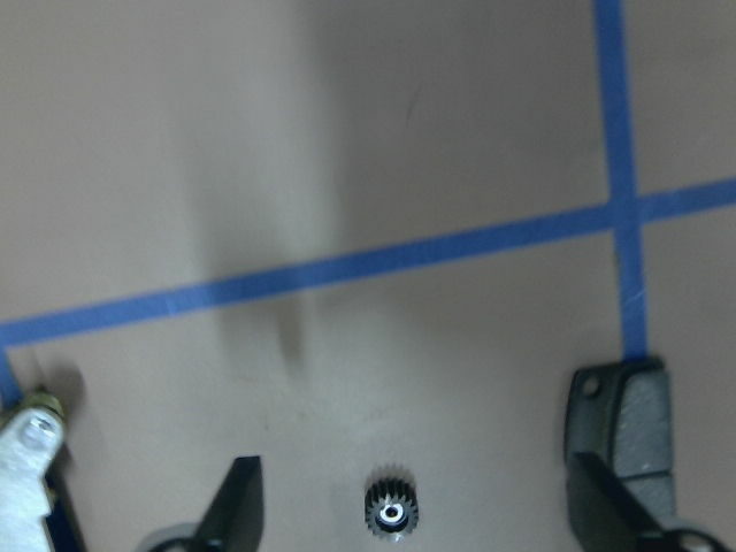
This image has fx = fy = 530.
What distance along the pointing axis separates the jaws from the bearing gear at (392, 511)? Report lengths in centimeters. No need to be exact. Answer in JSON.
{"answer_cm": 5}
